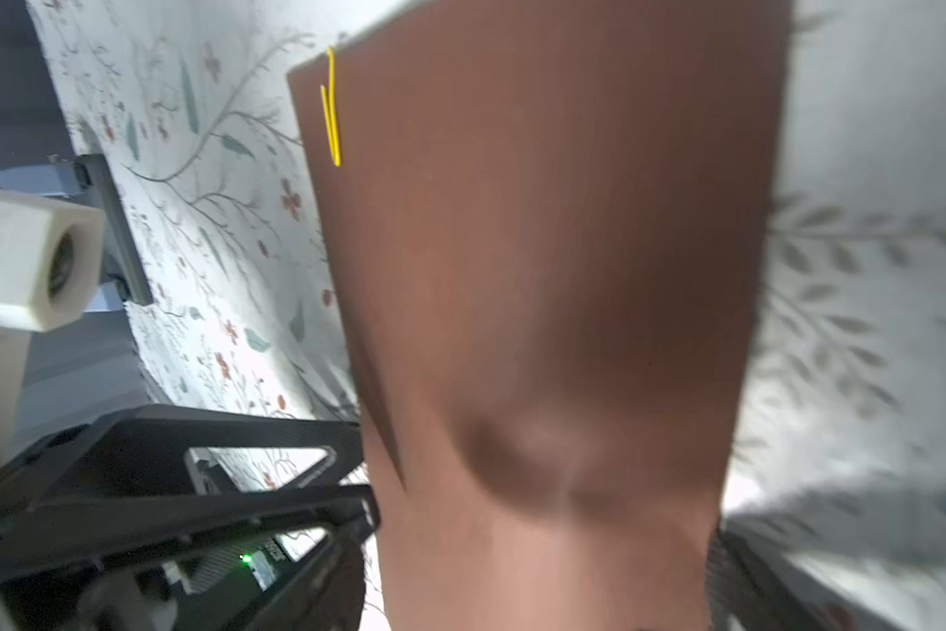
Q1. left or right of the jaws: the yellow paperclip at column 325, row 91
A1. Left

Q2. What vertical correction in the tool frame aligns the tool tip with the yellow paperclip at column 325, row 91? No need to be exact.
A2. Up by 79 millimeters

Q3. How much more forward travel do the fingers need to be level with the yellow paperclip at column 325, row 91? No need to be exact.
A3. Approximately 82 millimeters

